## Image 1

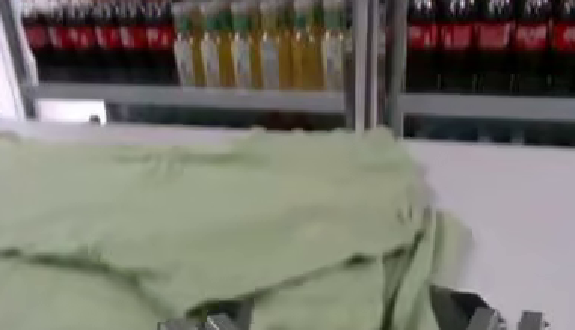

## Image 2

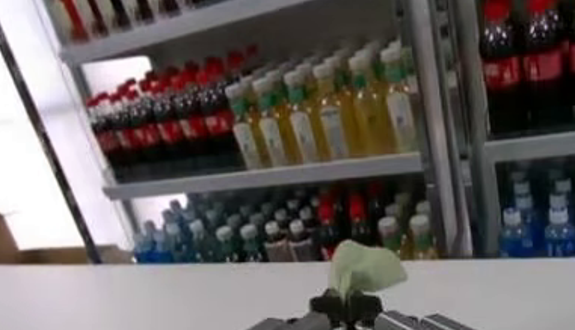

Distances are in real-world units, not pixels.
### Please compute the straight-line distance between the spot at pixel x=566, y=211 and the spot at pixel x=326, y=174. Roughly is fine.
47 cm

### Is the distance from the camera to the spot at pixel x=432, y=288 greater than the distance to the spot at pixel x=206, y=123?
nope

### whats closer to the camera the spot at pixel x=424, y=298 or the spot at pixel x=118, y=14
the spot at pixel x=424, y=298

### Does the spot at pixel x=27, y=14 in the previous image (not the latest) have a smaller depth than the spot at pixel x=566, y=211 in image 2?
nope

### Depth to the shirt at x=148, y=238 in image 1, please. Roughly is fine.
38 cm

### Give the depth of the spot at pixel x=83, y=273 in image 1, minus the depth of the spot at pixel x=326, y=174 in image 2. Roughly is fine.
-69 cm

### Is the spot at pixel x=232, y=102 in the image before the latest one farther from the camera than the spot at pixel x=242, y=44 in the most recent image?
nope

